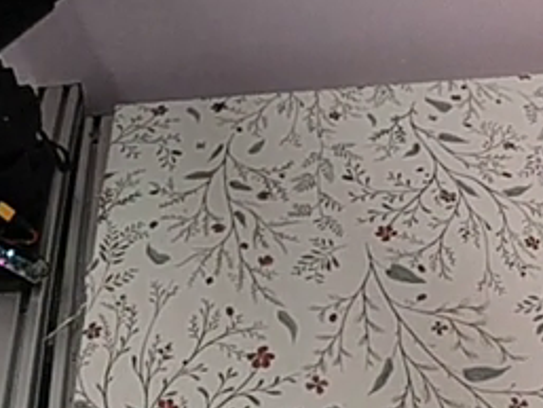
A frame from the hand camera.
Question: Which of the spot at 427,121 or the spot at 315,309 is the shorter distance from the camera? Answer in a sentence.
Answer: Of the two, the spot at 427,121 and the spot at 315,309, the one nearest the camera is the spot at 315,309.

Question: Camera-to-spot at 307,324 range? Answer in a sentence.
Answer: From the lens, the spot at 307,324 is about 21.0 inches away.

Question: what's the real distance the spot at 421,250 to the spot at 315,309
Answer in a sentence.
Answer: The estimated distance from the spot at 315,309 to the spot at 421,250 is 4.3 inches.

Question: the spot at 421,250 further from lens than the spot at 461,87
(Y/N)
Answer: N

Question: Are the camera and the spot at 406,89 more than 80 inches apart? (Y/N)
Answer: N

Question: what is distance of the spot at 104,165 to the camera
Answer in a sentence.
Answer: The z-distance from the camera to the spot at 104,165 is 26.9 inches.

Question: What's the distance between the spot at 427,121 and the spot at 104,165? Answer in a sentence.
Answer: In the real scene, the spot at 427,121 and the spot at 104,165 are separated by 12.9 inches, point to point.

